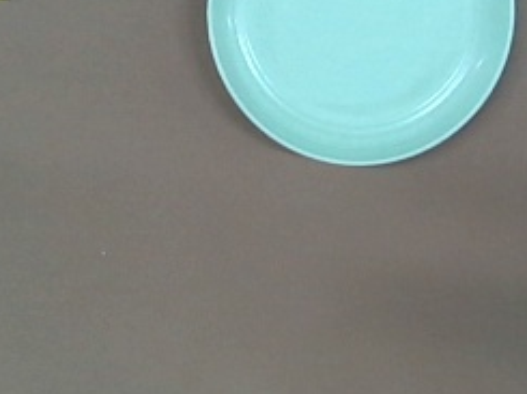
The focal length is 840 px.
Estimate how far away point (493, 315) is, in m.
0.61
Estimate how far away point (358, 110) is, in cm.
57.3
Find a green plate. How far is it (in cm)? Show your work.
Pixel: (362, 13)
Endpoints: (207, 12), (515, 12)
Size in the image = 515 - 207 = 308 px
Real size ≈ 20.0 cm
Depth = focal length × real size / size in the image = 840 × 20.0 / 308 = 54.5 cm
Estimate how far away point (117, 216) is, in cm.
59.3
